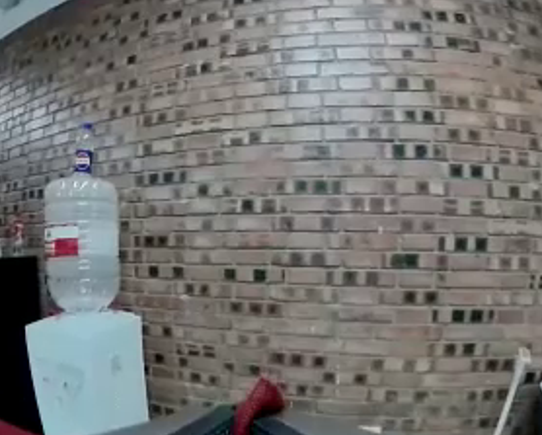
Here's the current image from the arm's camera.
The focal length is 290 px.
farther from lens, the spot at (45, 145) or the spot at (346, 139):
The spot at (45, 145).
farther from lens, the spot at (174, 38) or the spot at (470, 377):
The spot at (174, 38).
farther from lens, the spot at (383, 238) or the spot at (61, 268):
The spot at (383, 238).
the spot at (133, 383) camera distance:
86.6 cm.
